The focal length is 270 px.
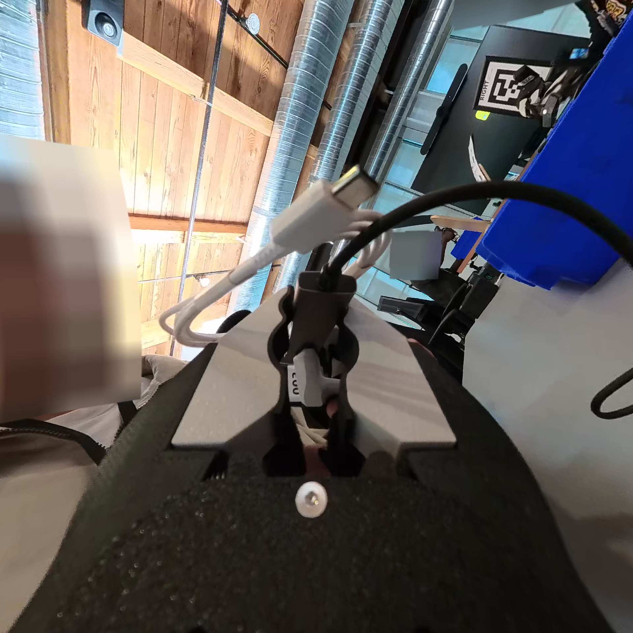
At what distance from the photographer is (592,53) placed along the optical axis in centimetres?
86.3

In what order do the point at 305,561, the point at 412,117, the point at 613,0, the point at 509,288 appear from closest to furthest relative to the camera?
the point at 305,561 < the point at 509,288 < the point at 613,0 < the point at 412,117

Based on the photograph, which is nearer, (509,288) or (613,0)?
(509,288)

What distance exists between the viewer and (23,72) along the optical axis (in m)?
1.096

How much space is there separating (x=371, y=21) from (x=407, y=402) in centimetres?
415.3

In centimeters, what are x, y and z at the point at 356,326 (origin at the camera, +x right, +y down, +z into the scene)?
(1.6, 0.4, 10.2)

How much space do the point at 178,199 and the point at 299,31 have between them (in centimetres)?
192.1

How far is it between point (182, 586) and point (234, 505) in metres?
0.012

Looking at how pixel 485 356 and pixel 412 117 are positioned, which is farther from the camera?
pixel 412 117

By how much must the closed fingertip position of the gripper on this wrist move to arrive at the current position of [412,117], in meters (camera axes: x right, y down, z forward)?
(1.581, -3.251, 4.200)

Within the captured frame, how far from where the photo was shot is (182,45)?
2.128 m

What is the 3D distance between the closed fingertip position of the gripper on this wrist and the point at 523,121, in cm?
404.2

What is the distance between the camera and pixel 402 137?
15.334 ft

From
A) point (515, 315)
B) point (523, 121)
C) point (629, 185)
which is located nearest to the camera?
point (629, 185)

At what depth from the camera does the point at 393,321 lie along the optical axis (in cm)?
468.2

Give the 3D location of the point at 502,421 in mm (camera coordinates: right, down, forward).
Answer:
(176, 100, 252)

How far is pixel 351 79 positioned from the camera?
9.816 feet

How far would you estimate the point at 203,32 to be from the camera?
2.192 meters

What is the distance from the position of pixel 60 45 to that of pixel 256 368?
2216 mm

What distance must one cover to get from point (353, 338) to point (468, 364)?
0.497 metres

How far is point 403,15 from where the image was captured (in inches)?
137.51

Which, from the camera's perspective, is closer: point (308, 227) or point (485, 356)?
point (308, 227)

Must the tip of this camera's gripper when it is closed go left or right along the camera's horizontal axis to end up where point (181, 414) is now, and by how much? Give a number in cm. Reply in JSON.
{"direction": "left", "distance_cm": 3.5}

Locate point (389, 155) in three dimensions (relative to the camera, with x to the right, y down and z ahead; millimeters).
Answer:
(1289, -2848, 4687)

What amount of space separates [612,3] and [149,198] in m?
3.065

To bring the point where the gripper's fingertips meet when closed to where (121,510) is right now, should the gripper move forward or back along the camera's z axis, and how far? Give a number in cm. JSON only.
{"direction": "back", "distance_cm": 10.1}

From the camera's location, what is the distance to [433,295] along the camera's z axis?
88.85 inches
